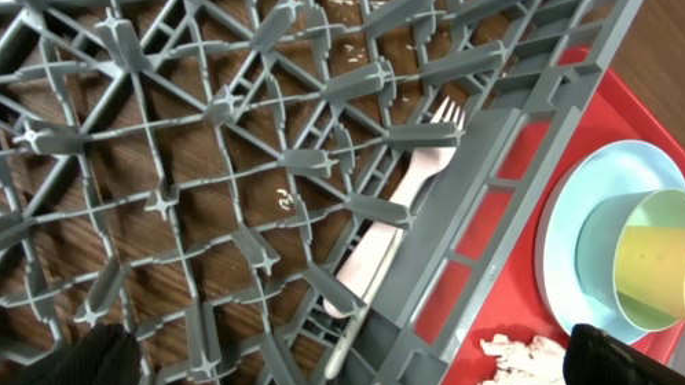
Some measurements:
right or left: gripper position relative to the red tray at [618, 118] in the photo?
left
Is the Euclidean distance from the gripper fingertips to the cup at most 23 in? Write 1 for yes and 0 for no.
1
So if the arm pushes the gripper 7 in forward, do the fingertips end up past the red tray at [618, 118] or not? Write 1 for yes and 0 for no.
0
